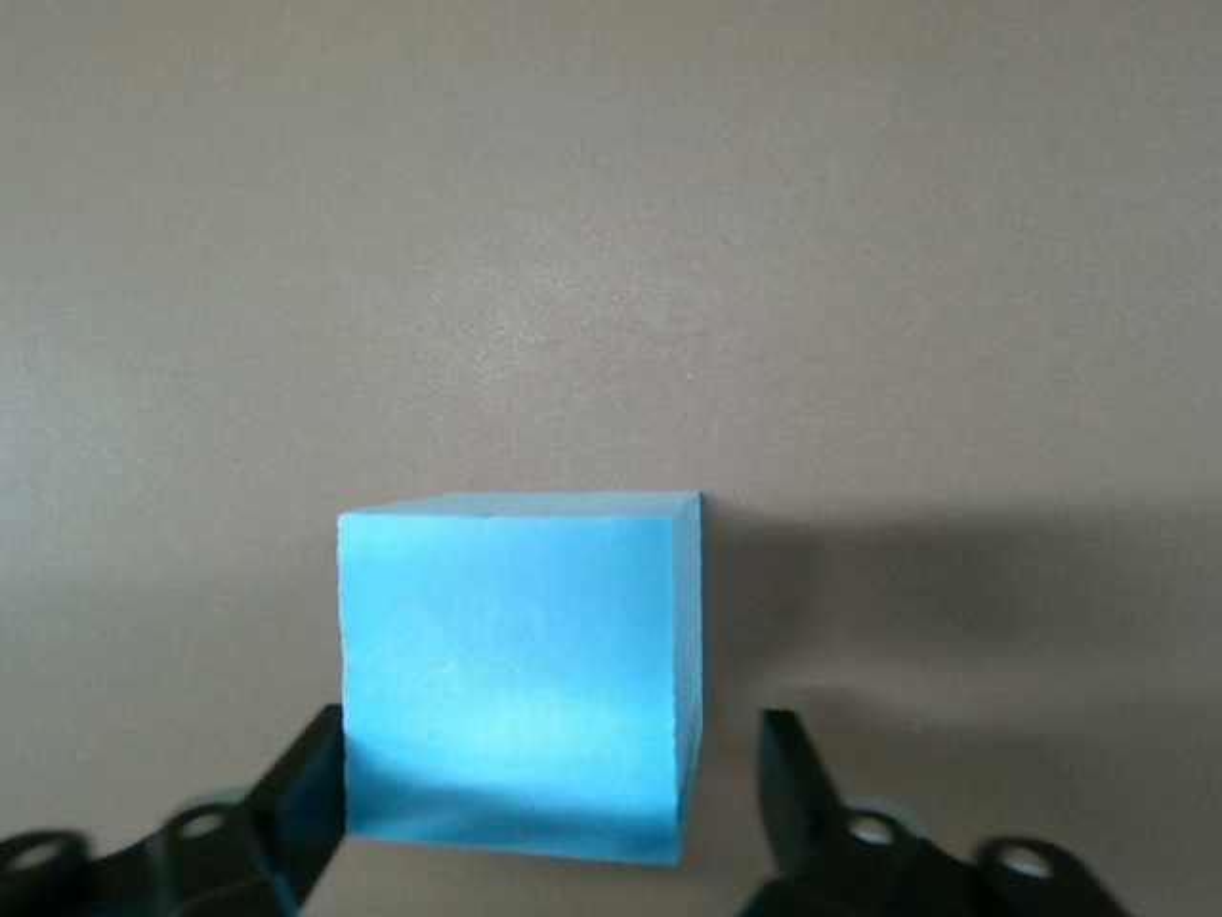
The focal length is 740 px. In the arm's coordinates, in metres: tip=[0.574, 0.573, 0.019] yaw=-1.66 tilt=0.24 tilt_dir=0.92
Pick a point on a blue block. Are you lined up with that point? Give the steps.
Blue block: pixel (516, 661)
Where the gripper would land: (567, 730)
Error right in the picture ≈ 0.003 m
Error up in the picture ≈ 0.026 m
Picture right, in the arm's axes = (cos(yaw), sin(yaw)) = (cos(-1.66), sin(-1.66)) = (-0.089, -0.996)
Picture up, in the arm's axes = (-sin(yaw), cos(yaw)) = (0.996, -0.089)
Move = error right · picture right + error up · picture up = 0.003 · (-0.089, -0.996) + 0.026 · (0.996, -0.089) = (0.026, -0.005) m
Target = tip + move = (0.574, 0.573) + (0.026, -0.005) = (0.600, 0.568) m
Distance to move = √(0.026² + (-0.005)²) = 0.026 m
Lined up (within 0.02 m)? 0.026 ≥ 0.02, so no
